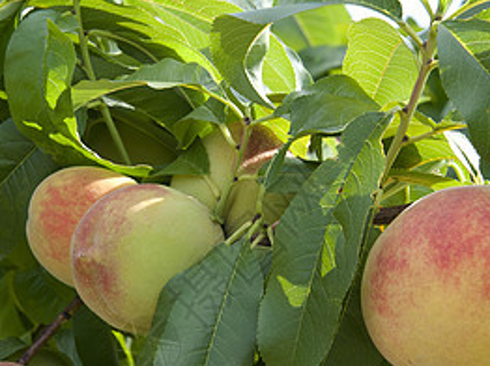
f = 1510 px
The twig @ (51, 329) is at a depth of 70.9 cm.
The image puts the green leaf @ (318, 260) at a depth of 52.1 cm.
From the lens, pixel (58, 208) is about 61.7 cm away.
